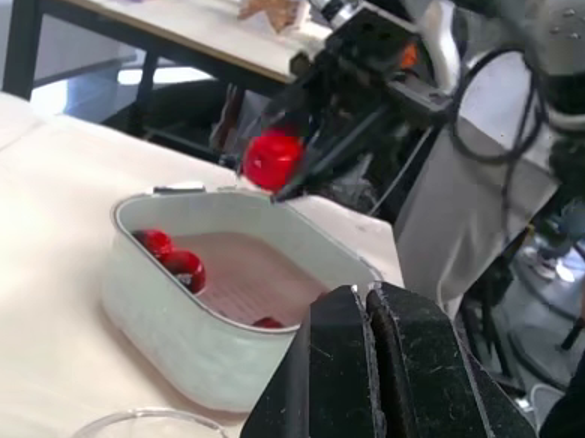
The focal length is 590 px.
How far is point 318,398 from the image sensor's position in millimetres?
63

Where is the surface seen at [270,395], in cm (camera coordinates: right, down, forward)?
(-0.3, 2.1, 7.0)

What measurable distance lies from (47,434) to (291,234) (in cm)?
21.7

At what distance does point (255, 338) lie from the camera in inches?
11.83

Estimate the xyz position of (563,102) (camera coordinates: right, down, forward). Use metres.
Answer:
(0.164, -0.070, 0.356)

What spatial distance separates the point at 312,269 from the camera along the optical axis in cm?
43.2

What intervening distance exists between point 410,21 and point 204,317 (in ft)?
0.602

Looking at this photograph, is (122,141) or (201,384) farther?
(122,141)

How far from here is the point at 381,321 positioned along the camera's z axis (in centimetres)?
7.6

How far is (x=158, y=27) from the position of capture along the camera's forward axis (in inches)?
47.63

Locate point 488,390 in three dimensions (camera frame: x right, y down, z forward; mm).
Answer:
(23, 20, 66)

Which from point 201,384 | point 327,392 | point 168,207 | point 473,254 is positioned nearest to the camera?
point 327,392

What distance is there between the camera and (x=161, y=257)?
1.211 ft

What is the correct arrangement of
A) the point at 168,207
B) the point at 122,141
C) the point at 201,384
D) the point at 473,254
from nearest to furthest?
the point at 201,384, the point at 168,207, the point at 122,141, the point at 473,254

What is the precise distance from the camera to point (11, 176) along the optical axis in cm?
50.5

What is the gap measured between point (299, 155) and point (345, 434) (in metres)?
0.264

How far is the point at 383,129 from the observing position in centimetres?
31.2

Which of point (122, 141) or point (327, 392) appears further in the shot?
point (122, 141)

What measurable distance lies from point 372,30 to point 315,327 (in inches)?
10.18

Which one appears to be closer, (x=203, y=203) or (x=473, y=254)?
(x=203, y=203)

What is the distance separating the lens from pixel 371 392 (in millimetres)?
64

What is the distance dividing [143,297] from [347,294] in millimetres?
263

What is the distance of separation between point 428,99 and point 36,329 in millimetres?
260
